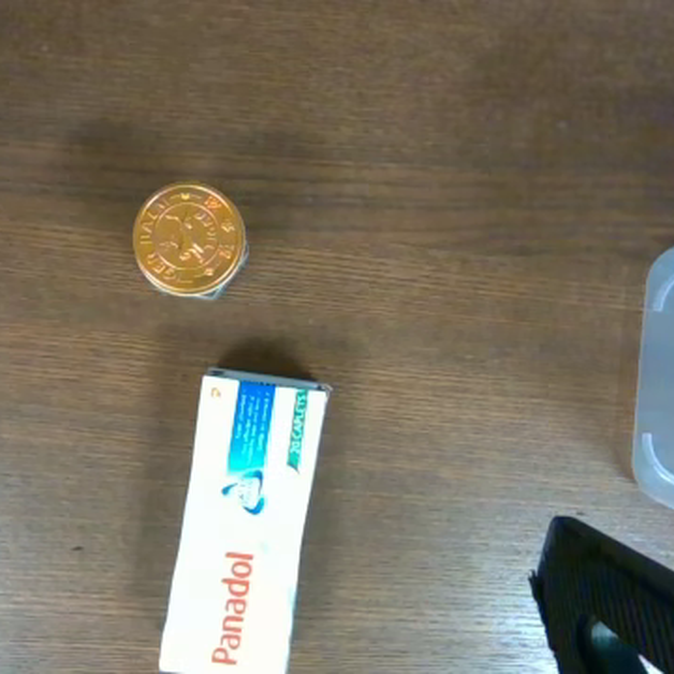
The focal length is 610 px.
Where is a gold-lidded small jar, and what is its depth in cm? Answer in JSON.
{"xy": [188, 231], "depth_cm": 21.3}
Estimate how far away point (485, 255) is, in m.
0.268
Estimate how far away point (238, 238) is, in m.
0.215
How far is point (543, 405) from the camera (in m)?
0.269
